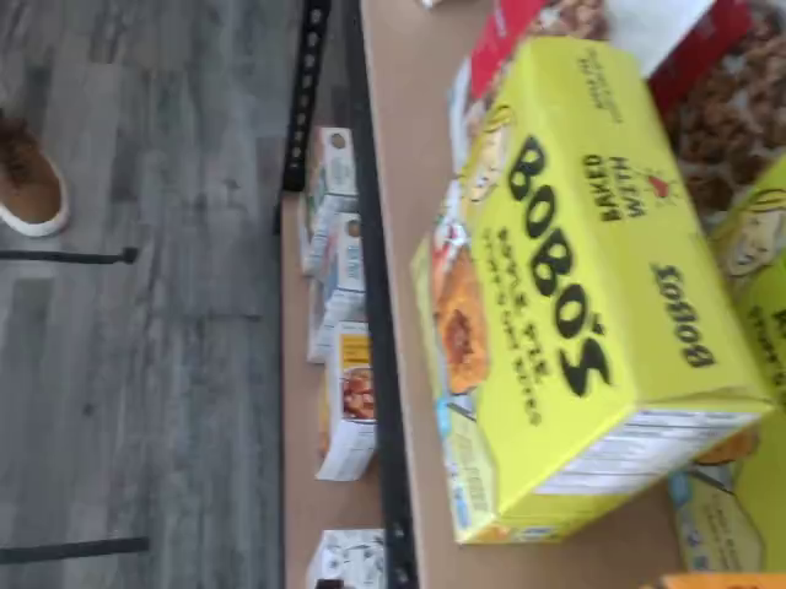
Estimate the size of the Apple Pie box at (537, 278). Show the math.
Actual size: about 15.8 cm
Endpoints: (480, 135), (626, 499)
Apparent size = sqrt((626 - 480)^2 + (499 - 135)^2) = 392 px
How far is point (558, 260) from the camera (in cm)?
24.9
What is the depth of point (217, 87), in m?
1.494
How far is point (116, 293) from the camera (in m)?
1.183
